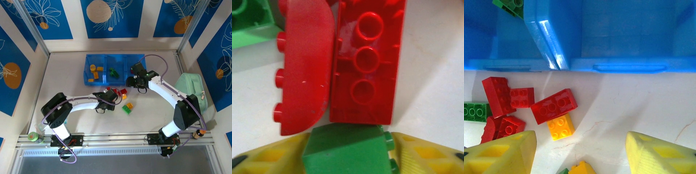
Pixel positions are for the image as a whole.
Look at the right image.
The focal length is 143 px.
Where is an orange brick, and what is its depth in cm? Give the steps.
Location: (560, 126)
Opposite edges: (550, 131), (571, 123)
Span in pixels = sqrt((571 - 550)^2 + (131 - 123)^2) = 22 px
Real span: about 3.5 cm
Depth = focal length * real span / span in pixels = 143 * 3.5 / 22 = 22.8 cm
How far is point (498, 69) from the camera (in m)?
0.199
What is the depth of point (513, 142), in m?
0.075
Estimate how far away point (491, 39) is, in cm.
23.9
